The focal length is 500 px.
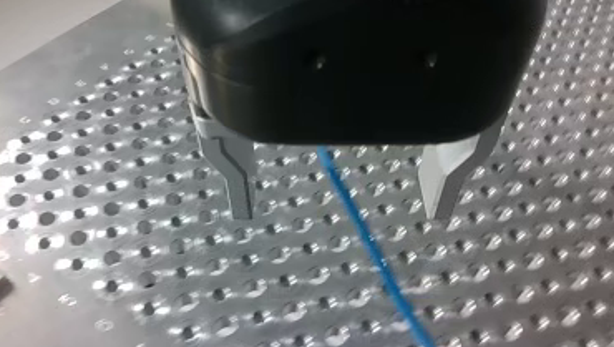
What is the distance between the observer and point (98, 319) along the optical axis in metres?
0.20

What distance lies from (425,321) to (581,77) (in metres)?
0.22

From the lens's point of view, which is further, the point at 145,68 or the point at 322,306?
the point at 145,68

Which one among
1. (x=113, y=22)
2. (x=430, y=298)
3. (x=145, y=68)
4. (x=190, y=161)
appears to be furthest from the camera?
(x=113, y=22)

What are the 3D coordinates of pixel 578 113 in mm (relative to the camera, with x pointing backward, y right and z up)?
(-313, 166, 37)

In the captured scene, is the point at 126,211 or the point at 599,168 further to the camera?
the point at 599,168

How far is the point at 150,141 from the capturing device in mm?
270

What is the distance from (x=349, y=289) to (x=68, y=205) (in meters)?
0.14

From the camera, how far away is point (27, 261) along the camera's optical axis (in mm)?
215

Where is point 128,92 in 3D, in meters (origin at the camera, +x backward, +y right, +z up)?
(-0.297, -0.105, 0.048)

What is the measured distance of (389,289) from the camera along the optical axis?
0.718 feet

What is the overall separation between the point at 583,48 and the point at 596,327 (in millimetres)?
227

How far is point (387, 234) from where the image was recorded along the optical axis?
23.9 centimetres

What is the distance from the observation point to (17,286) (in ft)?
0.68

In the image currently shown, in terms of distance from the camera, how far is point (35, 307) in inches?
7.91

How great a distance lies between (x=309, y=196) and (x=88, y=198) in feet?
0.35

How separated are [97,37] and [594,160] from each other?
314 mm

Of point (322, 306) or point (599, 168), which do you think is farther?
point (599, 168)

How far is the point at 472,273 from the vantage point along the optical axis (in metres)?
0.23

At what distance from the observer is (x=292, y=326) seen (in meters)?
0.20

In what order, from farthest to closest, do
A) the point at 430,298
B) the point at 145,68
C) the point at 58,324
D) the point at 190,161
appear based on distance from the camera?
the point at 145,68, the point at 190,161, the point at 430,298, the point at 58,324

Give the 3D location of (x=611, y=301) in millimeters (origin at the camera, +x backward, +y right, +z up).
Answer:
(-223, 134, -56)
